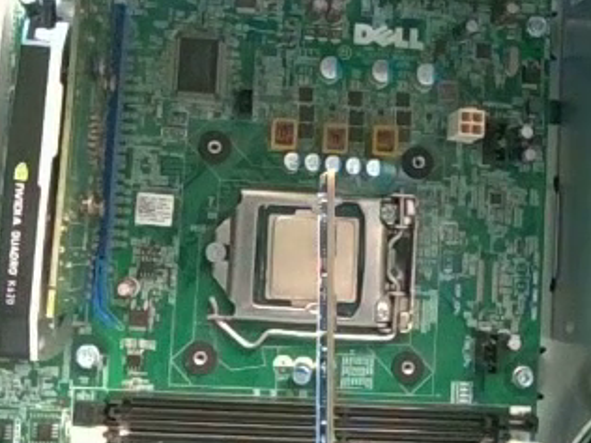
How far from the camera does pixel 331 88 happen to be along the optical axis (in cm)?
27.4

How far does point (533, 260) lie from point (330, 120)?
0.305 ft

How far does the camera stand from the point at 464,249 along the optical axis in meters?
0.28

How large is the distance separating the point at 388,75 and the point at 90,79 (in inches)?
4.41

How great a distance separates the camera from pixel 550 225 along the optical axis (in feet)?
0.95

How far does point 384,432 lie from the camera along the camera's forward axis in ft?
0.88

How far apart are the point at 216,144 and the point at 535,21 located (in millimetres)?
132

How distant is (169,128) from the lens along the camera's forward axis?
267 mm

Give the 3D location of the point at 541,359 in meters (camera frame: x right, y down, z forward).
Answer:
(0.095, 0.054, 0.290)

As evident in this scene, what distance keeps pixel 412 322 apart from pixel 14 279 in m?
0.14

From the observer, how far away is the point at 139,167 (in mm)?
265

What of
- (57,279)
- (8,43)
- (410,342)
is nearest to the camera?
(57,279)

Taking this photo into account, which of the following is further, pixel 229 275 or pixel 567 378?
pixel 567 378

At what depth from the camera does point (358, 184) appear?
27.2 centimetres

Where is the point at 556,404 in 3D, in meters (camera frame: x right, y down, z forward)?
(0.101, 0.071, 0.290)

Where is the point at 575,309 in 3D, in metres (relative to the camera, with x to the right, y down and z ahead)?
(0.102, 0.032, 0.274)

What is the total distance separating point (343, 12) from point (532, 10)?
7.4 cm

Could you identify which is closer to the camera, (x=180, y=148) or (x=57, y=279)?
(x=57, y=279)

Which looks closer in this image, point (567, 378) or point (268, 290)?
point (268, 290)

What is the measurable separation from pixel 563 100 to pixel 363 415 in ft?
0.47

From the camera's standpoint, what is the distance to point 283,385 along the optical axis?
0.27 metres

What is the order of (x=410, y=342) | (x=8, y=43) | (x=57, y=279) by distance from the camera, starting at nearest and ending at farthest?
(x=57, y=279) < (x=8, y=43) < (x=410, y=342)

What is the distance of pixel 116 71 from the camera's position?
250mm
